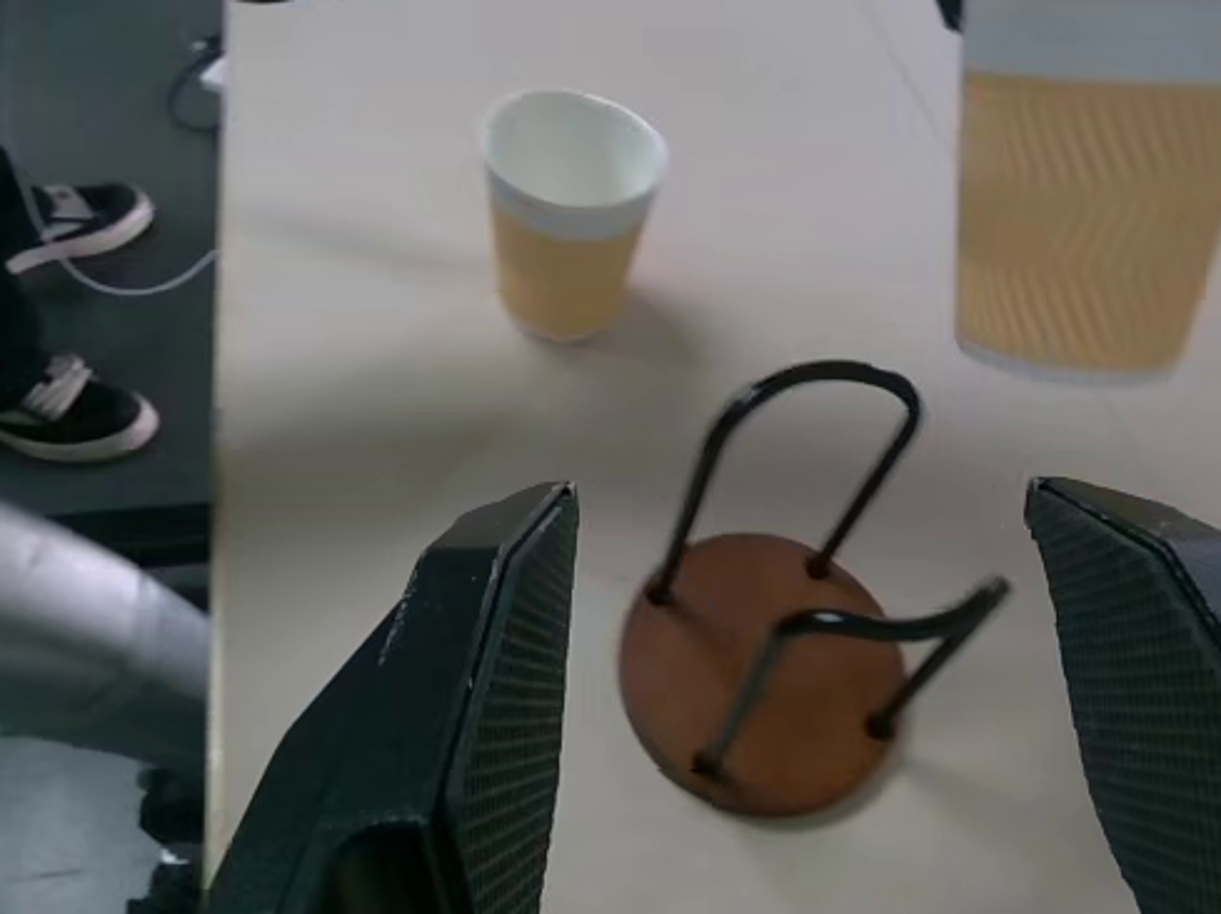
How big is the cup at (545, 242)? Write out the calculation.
Physical size ≈ 10.1 cm
Opposite edges: (520, 325), (591, 96)
Size in pixels = sqrt((591 - 520)^2 + (325 - 96)^2) = 240 px
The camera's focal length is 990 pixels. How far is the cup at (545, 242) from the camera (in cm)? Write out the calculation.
Depth = focal length * physical size / size in pixels = 990 * 10.1 / 240 = 41.7 cm
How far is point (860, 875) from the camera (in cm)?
32.4
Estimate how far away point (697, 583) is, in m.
0.37
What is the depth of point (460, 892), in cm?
6.1
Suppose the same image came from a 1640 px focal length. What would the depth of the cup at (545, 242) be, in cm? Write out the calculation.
Depth = focal length * physical size / size in pixels = 1640 * 10.1 / 240 = 69.0 cm
